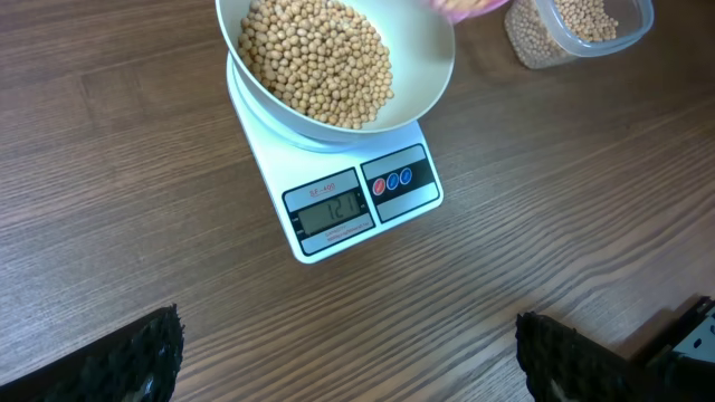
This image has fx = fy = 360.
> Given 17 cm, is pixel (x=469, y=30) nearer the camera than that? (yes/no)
no
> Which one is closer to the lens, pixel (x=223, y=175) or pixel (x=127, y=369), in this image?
Pixel (x=127, y=369) is the nearer one.
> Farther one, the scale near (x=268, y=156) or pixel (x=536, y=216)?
Pixel (x=536, y=216) is more distant.
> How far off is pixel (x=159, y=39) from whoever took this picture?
I'd say 30.0 cm.
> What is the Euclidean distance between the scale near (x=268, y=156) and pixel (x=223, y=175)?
The distance is about 4.2 cm.
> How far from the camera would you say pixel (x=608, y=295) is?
About 40.8 cm.
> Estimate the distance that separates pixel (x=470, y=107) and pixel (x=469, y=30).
Somewhere around 9.7 cm.
